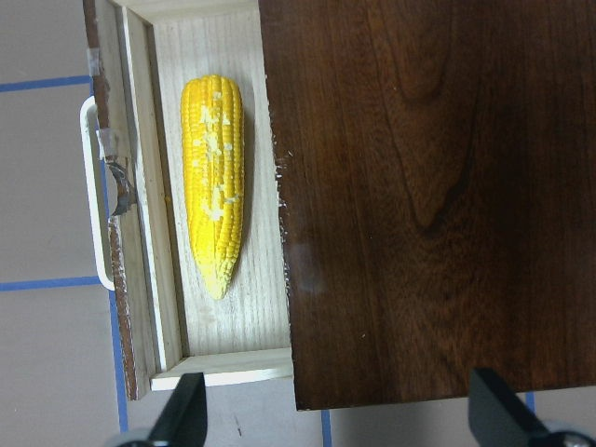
Relative to my gripper, is the handle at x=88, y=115 on the left or the right? -> Left
How far ahead, along the approach direction, is the handle from the gripper fingers? Roughly is fine. -> 9 inches
